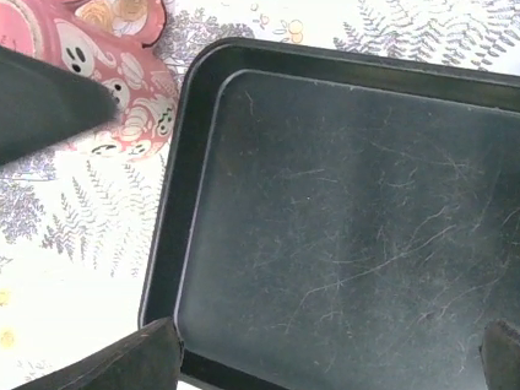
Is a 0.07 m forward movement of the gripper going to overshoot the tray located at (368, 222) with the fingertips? Nope.
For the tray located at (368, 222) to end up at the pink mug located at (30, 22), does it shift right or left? Left.
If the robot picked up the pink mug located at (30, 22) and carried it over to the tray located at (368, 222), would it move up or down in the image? Down.
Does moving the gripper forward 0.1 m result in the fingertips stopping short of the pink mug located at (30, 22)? Yep.
